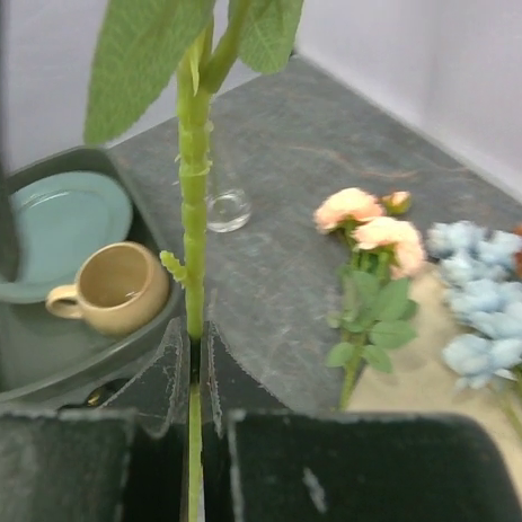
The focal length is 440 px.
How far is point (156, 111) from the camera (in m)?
0.781
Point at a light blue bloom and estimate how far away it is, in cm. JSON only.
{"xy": [478, 357], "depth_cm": 38.2}
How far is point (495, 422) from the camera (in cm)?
39.3
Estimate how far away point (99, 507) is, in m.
0.030
